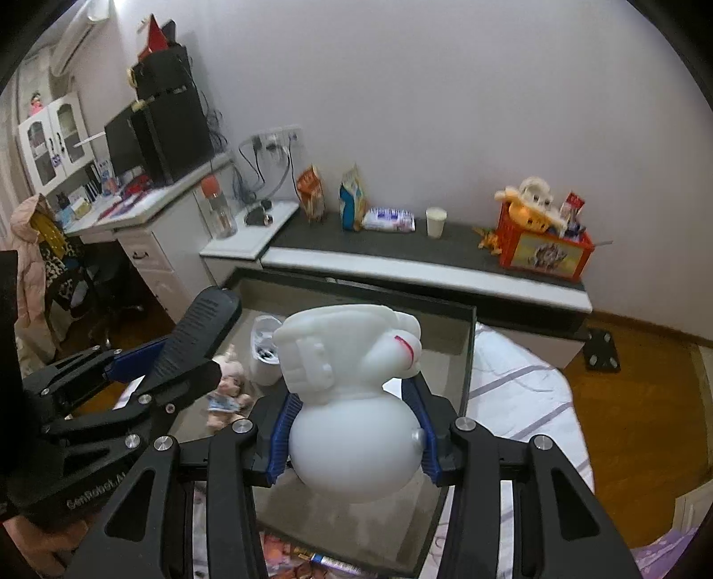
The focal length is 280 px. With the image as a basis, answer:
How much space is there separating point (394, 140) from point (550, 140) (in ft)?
1.91

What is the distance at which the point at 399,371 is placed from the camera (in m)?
0.09

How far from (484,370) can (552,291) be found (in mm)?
709

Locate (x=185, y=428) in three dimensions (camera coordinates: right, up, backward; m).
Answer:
(-0.180, -0.134, -0.236)

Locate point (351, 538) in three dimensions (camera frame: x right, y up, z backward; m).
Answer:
(0.000, -0.188, -0.162)

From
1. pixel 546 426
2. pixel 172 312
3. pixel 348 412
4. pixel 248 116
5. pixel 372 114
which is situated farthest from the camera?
pixel 172 312

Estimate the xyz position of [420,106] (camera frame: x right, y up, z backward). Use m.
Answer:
(0.234, 0.677, -0.733)

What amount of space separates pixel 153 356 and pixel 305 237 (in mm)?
933

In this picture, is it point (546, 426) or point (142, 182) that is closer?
point (546, 426)

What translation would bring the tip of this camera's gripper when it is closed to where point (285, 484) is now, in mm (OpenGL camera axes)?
(-59, -120, -69)

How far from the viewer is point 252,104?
2.786 ft

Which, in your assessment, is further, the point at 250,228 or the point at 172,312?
the point at 172,312

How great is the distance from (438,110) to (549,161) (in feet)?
1.45

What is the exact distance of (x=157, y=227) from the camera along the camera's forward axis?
770mm

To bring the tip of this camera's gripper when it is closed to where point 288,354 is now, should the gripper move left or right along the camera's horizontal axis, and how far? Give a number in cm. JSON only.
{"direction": "left", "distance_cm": 2.1}

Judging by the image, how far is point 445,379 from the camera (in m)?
0.26

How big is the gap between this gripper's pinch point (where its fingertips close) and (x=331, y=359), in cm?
5.2

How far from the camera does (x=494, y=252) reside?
2.848 feet

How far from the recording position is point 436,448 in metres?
0.07

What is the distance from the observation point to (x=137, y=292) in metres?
1.45

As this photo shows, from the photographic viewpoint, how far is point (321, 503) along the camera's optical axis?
0.609ft

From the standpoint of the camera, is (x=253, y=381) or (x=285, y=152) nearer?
(x=253, y=381)

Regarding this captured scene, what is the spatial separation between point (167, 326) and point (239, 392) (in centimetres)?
144.8

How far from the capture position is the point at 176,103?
683 millimetres

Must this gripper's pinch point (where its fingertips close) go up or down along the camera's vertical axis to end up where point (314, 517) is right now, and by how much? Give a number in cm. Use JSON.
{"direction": "down", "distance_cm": 14.0}

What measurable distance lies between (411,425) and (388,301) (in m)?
0.20

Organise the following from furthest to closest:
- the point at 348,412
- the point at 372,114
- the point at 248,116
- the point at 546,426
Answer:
the point at 248,116 > the point at 372,114 > the point at 546,426 > the point at 348,412
